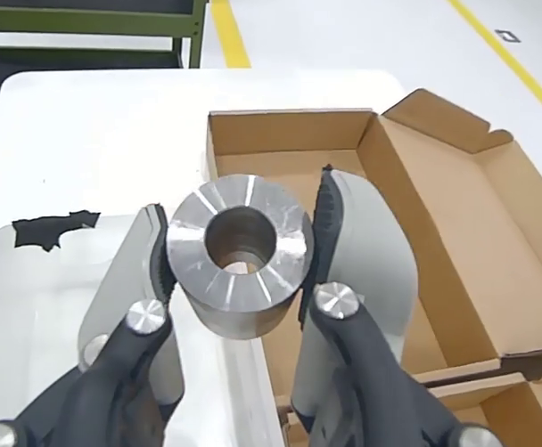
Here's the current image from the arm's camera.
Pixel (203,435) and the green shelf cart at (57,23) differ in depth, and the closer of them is pixel (203,435).
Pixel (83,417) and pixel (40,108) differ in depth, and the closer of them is pixel (83,417).
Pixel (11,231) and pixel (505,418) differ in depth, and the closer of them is pixel (11,231).
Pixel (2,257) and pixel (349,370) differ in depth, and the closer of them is pixel (349,370).
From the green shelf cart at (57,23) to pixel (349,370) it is 103 centimeters.
